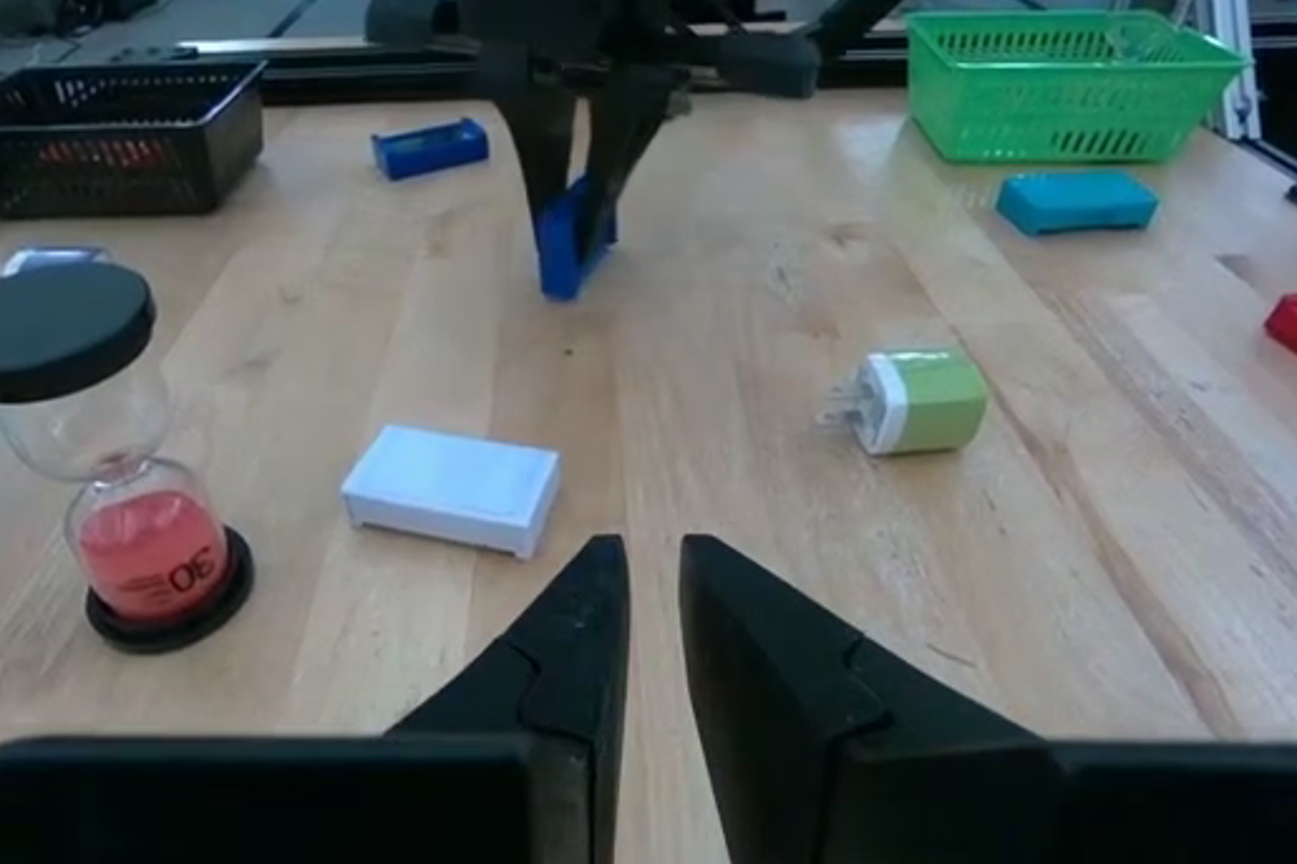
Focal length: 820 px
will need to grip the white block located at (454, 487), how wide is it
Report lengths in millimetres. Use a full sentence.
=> The white block located at (454, 487) has a width of 34 mm.
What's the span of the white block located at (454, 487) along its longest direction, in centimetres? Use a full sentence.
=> The length of the white block located at (454, 487) is about 6.3 cm.
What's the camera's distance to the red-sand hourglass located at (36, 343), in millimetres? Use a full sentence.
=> Relative to the camera, the red-sand hourglass located at (36, 343) sits at a depth of 171 mm.
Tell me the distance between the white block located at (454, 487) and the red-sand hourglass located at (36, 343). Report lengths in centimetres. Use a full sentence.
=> The estimated distance from the red-sand hourglass located at (36, 343) to the white block located at (454, 487) is 11.6 cm.
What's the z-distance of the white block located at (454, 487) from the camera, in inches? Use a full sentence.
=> Measured from the camera, the white block located at (454, 487) is 9.8 in away.
